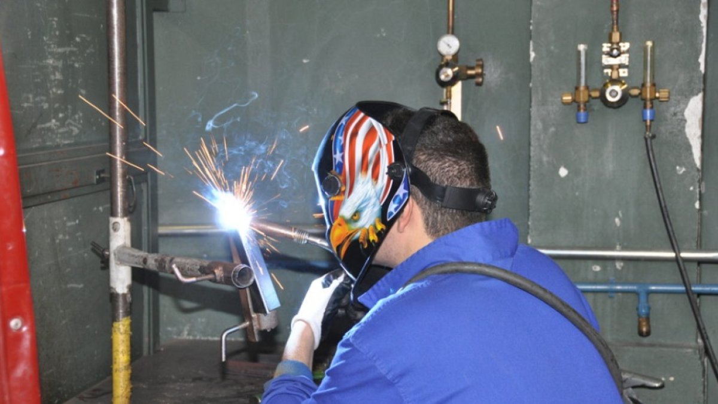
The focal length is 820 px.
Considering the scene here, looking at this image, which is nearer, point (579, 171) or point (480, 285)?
point (480, 285)

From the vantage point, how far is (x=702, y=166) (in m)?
3.44

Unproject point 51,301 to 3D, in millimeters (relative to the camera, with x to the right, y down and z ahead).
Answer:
(-1127, 366, 2988)

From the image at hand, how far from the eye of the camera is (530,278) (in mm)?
1660

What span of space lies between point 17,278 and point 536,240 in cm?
256

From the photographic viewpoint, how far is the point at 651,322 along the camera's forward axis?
3508 millimetres

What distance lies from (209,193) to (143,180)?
0.34 m

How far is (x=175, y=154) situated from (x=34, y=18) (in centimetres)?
115

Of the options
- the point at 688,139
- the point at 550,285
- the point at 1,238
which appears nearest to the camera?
the point at 1,238

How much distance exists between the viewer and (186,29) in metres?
3.84

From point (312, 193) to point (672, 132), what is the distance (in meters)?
1.61

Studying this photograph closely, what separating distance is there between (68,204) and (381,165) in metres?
1.75

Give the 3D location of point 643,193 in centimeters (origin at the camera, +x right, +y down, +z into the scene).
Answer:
(120, -4, 344)

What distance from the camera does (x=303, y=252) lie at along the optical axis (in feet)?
12.7

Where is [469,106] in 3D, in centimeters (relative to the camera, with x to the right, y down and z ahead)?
(50, -43, 370)

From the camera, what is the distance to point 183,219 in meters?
3.93

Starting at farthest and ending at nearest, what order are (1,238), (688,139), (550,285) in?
(688,139), (550,285), (1,238)

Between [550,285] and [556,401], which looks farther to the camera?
[550,285]

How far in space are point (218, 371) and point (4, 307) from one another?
7.31 ft

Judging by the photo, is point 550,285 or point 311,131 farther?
point 311,131

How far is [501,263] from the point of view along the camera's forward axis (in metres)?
1.58

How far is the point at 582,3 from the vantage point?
11.1 ft

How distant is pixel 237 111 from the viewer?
383 cm
